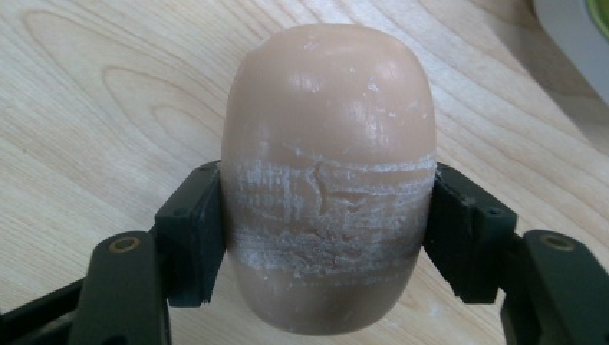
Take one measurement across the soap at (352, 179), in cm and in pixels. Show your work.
Real size ≈ 5.4 cm
Endpoints: (220, 179), (433, 179)
Apparent size = 433 - 220 = 213 px
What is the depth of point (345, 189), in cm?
7.0
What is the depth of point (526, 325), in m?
0.063
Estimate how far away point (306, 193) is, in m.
0.070
